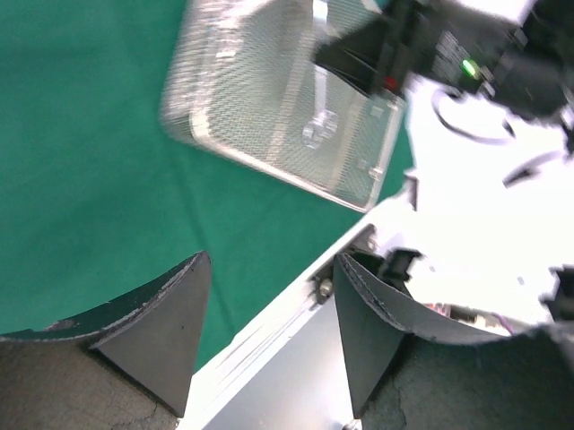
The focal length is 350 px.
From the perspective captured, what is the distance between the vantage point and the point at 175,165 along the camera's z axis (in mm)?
360

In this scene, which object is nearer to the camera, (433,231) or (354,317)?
(354,317)

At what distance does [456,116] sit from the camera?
0.71 meters

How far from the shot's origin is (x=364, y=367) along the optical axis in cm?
9.4

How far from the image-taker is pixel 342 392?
816 millimetres

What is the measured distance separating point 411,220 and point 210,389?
2.075 ft

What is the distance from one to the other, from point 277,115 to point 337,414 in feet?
2.34

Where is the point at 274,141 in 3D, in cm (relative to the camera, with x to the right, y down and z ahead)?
(-1.3, -10.0, 46.0)

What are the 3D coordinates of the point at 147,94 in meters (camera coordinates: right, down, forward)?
(-0.127, -0.115, 0.322)

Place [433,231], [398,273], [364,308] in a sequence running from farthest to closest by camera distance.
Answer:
[433,231], [398,273], [364,308]

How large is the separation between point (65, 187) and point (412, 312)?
0.981ft

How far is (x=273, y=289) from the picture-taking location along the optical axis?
53.1 centimetres

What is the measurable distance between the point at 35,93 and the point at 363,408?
11.92 inches

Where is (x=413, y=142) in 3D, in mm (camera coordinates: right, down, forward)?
(290, -173, 798)

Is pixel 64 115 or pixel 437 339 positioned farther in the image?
pixel 64 115

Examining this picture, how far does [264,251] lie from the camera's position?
1.616ft

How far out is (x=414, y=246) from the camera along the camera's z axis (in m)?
0.94

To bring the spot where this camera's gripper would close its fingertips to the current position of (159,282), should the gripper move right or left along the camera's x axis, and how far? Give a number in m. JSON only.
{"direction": "left", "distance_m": 0.033}

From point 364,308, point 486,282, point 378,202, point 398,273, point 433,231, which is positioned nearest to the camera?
point 364,308

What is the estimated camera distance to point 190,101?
11.65 inches

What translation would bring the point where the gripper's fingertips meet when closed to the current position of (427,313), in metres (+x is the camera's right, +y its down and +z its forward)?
(0.040, 0.006, -0.064)

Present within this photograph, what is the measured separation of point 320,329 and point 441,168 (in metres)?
0.45

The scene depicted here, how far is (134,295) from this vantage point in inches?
3.77

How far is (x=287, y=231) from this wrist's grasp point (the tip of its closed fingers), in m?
0.37

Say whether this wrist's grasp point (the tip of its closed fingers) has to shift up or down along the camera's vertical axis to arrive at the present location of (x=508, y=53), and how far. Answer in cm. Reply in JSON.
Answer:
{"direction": "up", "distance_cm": 13.3}

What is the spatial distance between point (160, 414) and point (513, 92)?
0.29m

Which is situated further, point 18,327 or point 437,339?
point 18,327
